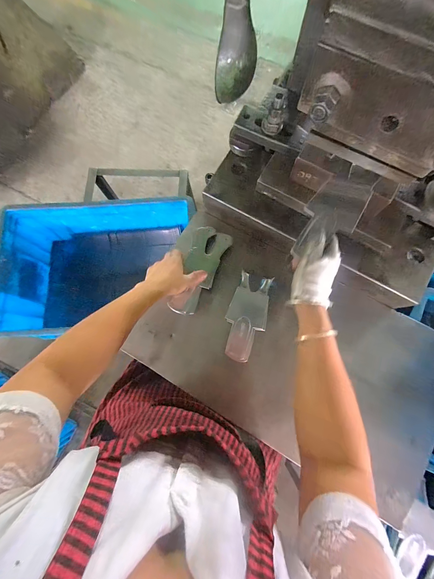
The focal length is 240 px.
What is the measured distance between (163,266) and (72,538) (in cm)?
35.6

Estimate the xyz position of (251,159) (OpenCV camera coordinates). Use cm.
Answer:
(6.9, -26.2, 48.5)

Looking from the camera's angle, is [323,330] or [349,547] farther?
[323,330]

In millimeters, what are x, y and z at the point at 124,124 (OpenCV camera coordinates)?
(-543, -968, 1410)

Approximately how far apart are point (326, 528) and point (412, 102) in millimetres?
398

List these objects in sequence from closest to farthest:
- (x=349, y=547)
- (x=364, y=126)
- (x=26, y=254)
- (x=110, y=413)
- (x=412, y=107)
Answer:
1. (x=349, y=547)
2. (x=412, y=107)
3. (x=364, y=126)
4. (x=110, y=413)
5. (x=26, y=254)

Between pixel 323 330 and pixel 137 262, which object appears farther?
pixel 137 262

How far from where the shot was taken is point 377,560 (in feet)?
0.638

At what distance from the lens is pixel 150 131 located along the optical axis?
1.427 meters

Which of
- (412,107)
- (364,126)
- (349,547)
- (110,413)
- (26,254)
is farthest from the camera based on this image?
(26,254)

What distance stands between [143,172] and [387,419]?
0.874 metres

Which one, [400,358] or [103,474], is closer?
[103,474]

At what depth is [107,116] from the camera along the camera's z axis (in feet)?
4.926

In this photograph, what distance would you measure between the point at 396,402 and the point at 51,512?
527mm

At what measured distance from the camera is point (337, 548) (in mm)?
198

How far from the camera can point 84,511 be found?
17.4 centimetres

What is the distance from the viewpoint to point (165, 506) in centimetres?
20.6

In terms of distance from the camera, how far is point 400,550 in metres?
0.402

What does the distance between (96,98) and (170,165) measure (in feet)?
2.326

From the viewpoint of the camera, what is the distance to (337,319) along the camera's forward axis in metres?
0.487

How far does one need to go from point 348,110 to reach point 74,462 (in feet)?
1.464

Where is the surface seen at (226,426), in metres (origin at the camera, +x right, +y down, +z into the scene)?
(0.017, 0.233, 0.411)

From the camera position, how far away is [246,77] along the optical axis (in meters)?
0.530
